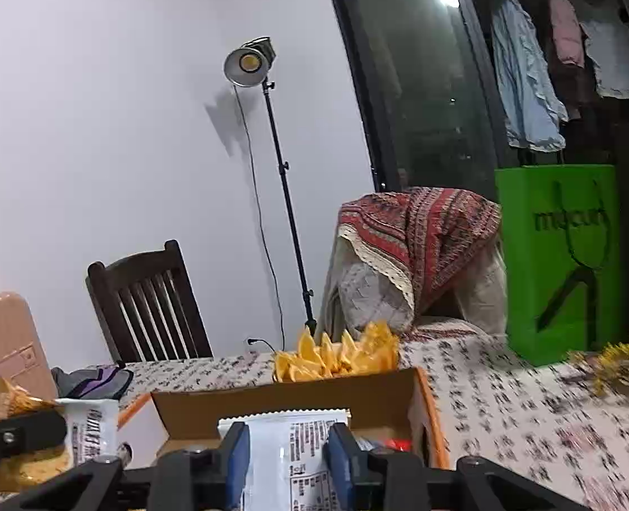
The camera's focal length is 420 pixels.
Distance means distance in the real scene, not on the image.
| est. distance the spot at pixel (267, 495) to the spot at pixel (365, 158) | 1.92 meters |
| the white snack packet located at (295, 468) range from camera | 0.12 meters |
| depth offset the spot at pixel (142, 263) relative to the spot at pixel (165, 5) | -0.32 meters |
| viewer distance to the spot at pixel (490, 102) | 1.81 meters |
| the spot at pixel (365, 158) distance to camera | 1.93 meters |
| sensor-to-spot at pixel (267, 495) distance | 0.11 meters |
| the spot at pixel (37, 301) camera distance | 0.76 meters |
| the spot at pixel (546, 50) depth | 2.14 meters |
